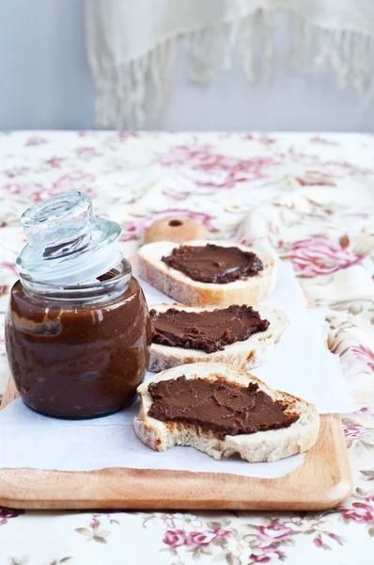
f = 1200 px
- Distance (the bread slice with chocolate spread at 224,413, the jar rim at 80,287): 107 mm
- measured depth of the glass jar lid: 674 mm
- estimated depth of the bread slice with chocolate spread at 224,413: 672 mm
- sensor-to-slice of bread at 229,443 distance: 654 mm
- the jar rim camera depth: 673 mm
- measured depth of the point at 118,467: 654 mm
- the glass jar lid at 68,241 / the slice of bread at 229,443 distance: 145 mm
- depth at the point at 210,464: 656 mm
